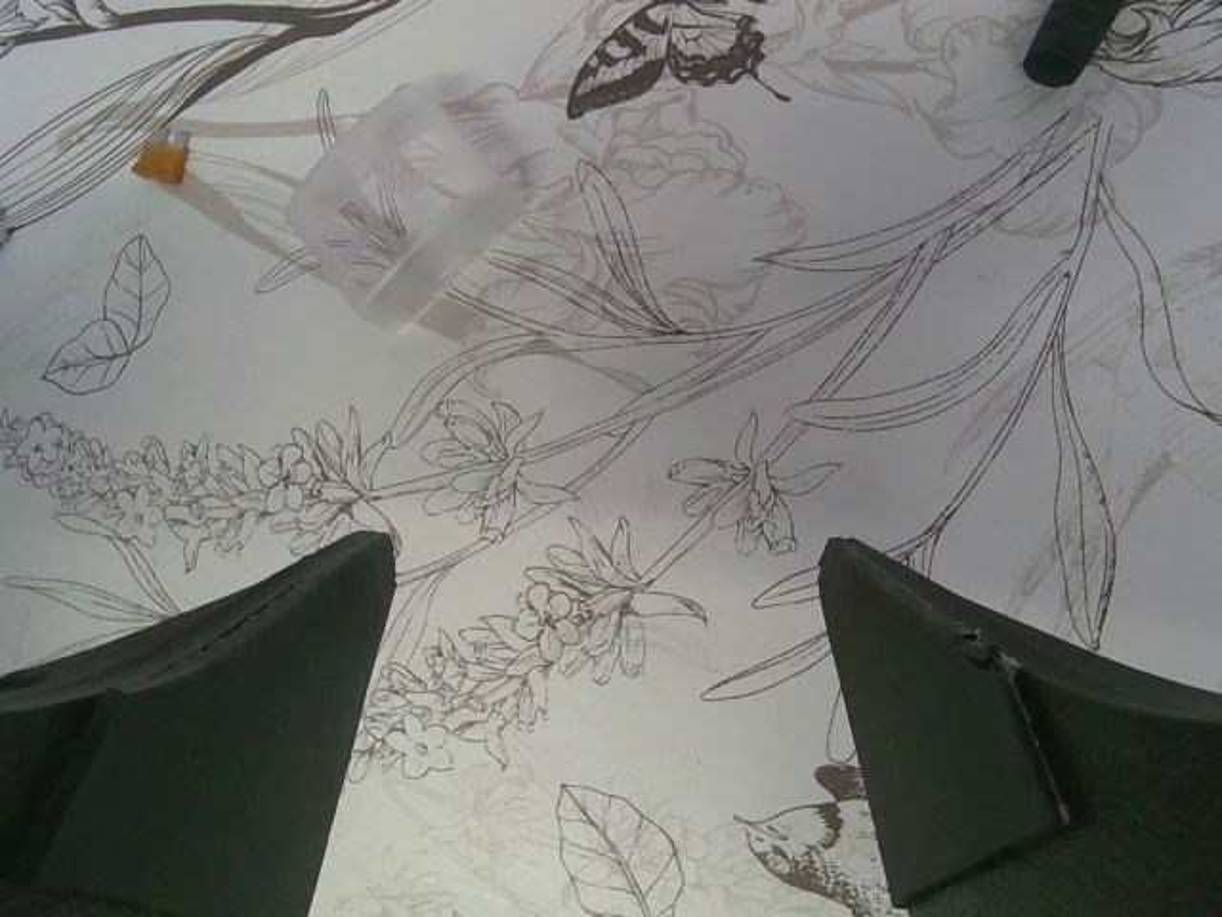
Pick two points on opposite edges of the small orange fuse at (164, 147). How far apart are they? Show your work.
Real span ~ 2.0 cm
Endpoints: (156, 180), (169, 128)
Span in the image = sqrt((169 - 156)**2 + (180 - 128)**2) = 54 px
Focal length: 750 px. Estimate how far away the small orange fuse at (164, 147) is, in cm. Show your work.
Depth = focal length * real span / span in the image = 750 * 2.0 / 54 = 27.8 cm
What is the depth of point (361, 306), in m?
0.220
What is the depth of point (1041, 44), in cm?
18.8
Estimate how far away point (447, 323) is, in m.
0.236
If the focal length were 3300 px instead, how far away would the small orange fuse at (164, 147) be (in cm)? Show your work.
Depth = focal length * real span / span in the image = 3300 * 2.0 / 54 = 122.2 cm
